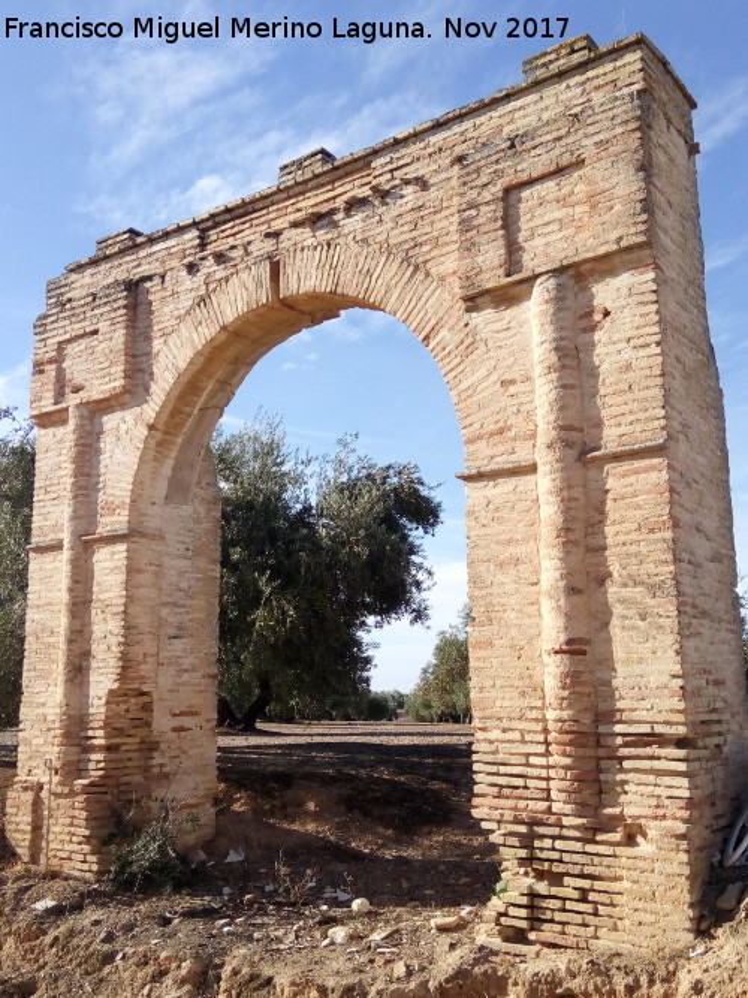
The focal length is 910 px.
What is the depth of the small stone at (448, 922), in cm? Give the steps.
Endpoints: (430, 926), (467, 921)
Actual size ≈ 26.2 cm
Apparent size = √((467 − 430)² + (926 − 921)²) = 37 px
Distance from the camera = focal length × actual size ÷ apparent size = 910 × 26.2 ÷ 37 = 644.4 cm
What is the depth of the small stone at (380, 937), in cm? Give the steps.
Endpoints: (367, 944), (397, 927)
Actual size ≈ 23.7 cm
Apparent size = √((397 − 367)² + (944 − 927)²) = 34 px
Distance from the camera = focal length × actual size ÷ apparent size = 910 × 23.7 ÷ 34 = 634.3 cm
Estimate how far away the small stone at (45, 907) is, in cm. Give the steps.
Endpoints: (32, 909), (61, 904)
Actual size ≈ 23.1 cm
Apparent size = √((61 − 32)² + (909 − 904)²) = 29 px
Distance from the camera = focal length × actual size ÷ apparent size = 910 × 23.1 ÷ 29 = 724.9 cm
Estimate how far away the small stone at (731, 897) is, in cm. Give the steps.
Endpoints: (744, 882), (721, 911)
Actual size ≈ 21.4 cm
Apparent size = √((744 − 721)² + (911 − 882)²) = 37 px
Distance from the camera = focal length × actual size ÷ apparent size = 910 × 21.4 ÷ 37 = 526.3 cm
